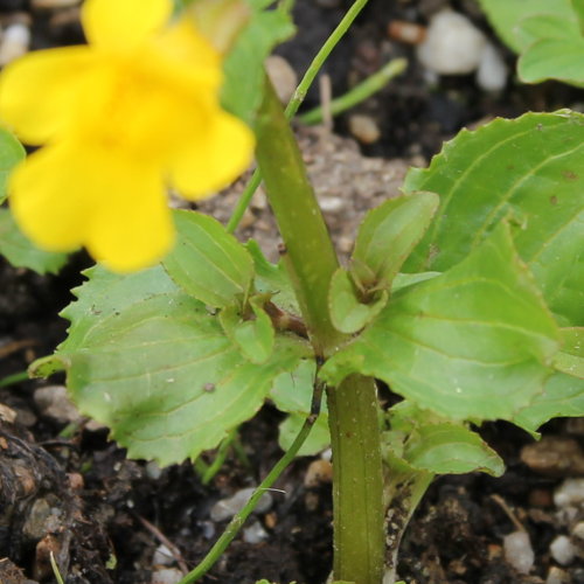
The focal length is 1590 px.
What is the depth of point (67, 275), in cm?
29.8
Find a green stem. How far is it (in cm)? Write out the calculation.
Position in the image: (357, 91)
Edges: (303, 123), (407, 62)
Span in pixels = √((407 - 303)² + (123 - 62)²) = 121 px
True span ≈ 2.5 cm
Distance from the camera = focal length × true span / span in pixels = 1590 × 2.5 / 121 = 32.9 cm
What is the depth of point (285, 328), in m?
0.228
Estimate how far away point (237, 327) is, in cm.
22.4
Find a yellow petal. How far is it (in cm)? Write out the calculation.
Position in the image: (130, 219)
Edges: (127, 271), (133, 162)
Span in pixels = √((133 - 127)² + (271 - 162)²) = 109 px
True span ≈ 1.3 cm
Distance from the camera = focal length × true span / span in pixels = 1590 × 1.3 / 109 = 19.0 cm
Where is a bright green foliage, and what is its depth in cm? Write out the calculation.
Position in the image: (161, 366)
Edges: (63, 314), (255, 410)
Span in pixels = √((255 - 63)² + (410 - 314)²) = 215 px
True span ≈ 3.0 cm
Distance from the camera = focal length × true span / span in pixels = 1590 × 3.0 / 215 = 22.2 cm
